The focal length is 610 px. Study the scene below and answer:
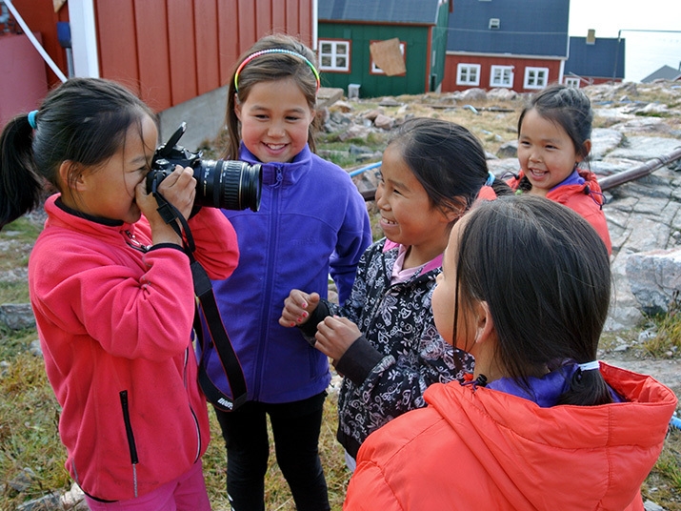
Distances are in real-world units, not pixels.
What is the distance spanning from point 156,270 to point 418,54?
2188 cm

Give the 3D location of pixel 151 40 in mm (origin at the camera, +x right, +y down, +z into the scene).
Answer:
(-1976, -2250, 6409)

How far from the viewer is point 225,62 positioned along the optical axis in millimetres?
8354

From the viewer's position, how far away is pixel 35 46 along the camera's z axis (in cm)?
503

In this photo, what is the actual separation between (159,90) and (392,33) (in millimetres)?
16836

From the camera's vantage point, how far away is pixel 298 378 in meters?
2.07

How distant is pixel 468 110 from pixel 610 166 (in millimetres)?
8067

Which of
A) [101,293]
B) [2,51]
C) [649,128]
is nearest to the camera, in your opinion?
[101,293]

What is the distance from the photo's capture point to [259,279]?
6.56 feet

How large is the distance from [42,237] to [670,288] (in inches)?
142

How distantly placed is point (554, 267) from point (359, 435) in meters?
0.92

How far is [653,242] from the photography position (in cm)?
534

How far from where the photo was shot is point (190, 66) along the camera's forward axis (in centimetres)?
736

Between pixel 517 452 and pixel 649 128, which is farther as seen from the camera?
pixel 649 128

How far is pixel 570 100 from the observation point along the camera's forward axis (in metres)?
2.70

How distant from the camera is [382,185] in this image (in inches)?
73.5

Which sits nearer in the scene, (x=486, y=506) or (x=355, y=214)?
(x=486, y=506)

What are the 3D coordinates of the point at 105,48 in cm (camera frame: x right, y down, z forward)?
(-212, -186, 550)

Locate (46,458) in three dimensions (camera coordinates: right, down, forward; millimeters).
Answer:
(-1219, 838, 2531)

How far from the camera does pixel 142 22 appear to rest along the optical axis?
20.2 ft

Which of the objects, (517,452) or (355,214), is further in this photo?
(355,214)

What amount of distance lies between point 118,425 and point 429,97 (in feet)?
59.2

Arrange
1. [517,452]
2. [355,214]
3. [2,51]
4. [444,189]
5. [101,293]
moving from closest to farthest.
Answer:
1. [517,452]
2. [101,293]
3. [444,189]
4. [355,214]
5. [2,51]
